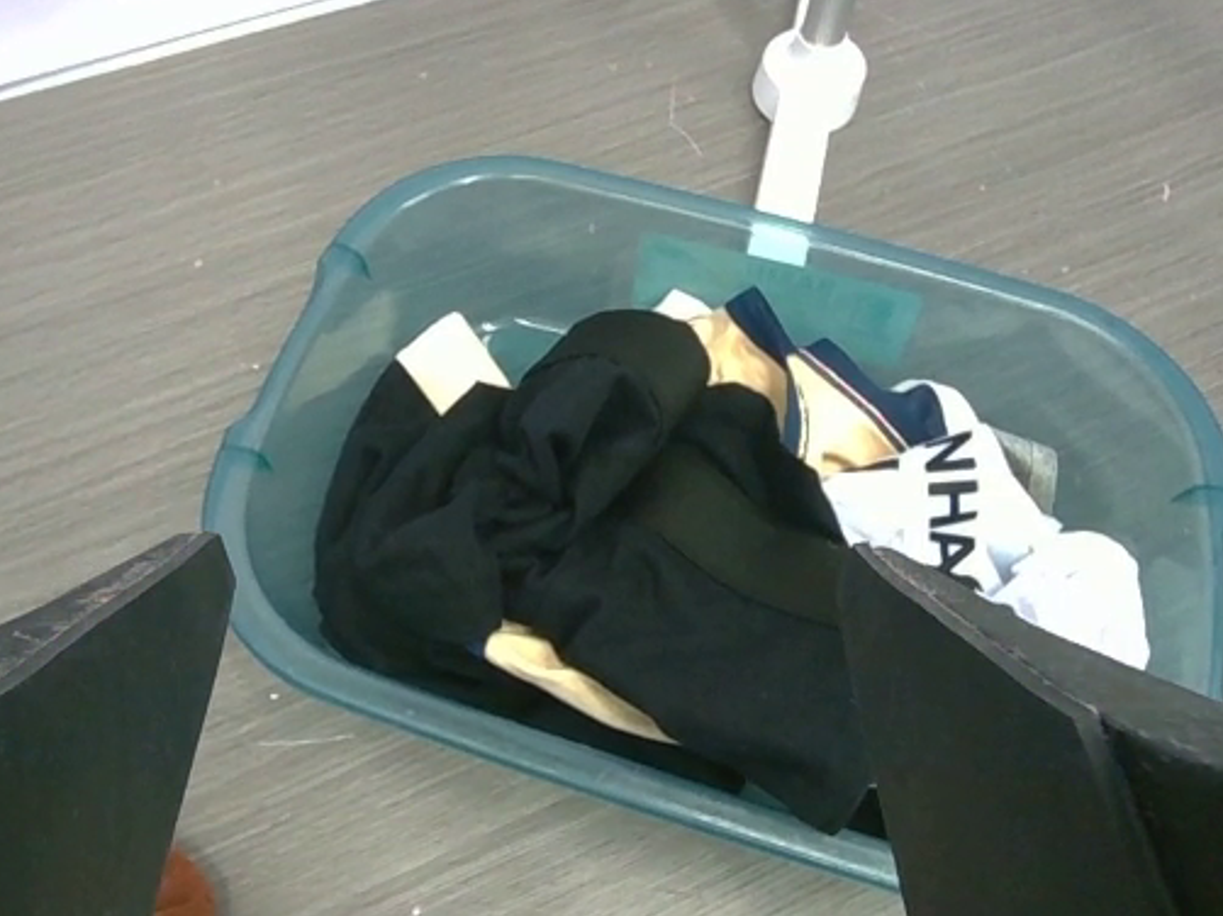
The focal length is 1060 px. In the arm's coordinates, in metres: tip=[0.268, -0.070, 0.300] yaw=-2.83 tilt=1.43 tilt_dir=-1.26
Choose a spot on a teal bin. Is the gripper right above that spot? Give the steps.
Teal bin: at (512, 239)
Going straight down, the gripper lands at: (524, 890)
Offset right in the picture ≈ -0.008 m
Offset up in the picture ≈ 0.265 m
Picture right, in the arm's axes = (cos(yaw), sin(yaw)) = (cos(-2.83), sin(-2.83)) = (-0.952, -0.307)
Picture up, in the arm's axes = (-sin(yaw), cos(yaw)) = (0.307, -0.952)
Move = offset right × picture right + offset up × picture up = -0.008 × (-0.952, -0.307) + 0.265 × (0.307, -0.952) = (0.089, -0.250) m
Target = tip + move = (0.268, -0.070) + (0.089, -0.250) = (0.357, -0.320) m
Distance to move = √(0.089² + (-0.250)²) = 0.265 m
Lined up (within 0.02 m)? 0.265 ≥ 0.02, so no
